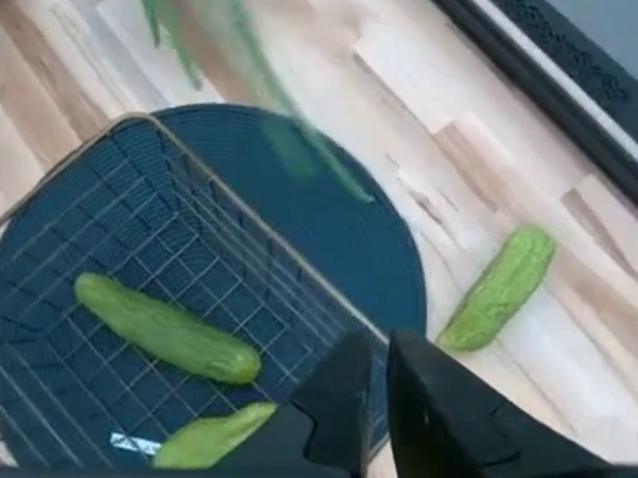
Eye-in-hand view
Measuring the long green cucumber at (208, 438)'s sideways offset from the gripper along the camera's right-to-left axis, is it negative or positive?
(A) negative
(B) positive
B
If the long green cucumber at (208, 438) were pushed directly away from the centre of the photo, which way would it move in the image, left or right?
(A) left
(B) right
A
